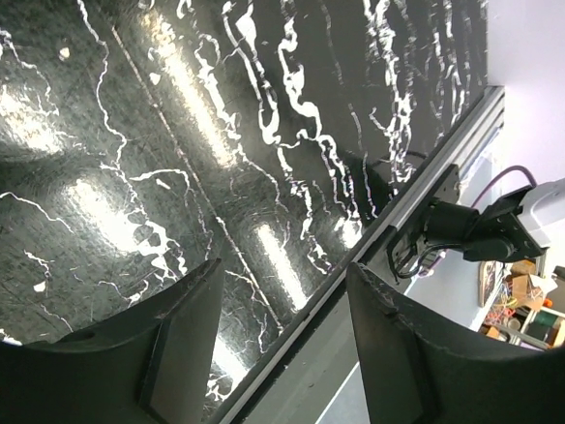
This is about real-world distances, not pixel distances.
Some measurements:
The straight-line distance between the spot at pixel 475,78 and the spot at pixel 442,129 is 11.5 cm.
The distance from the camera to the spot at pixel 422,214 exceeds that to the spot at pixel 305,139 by 18.2 cm.
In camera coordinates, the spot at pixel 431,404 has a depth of 6.5 cm.
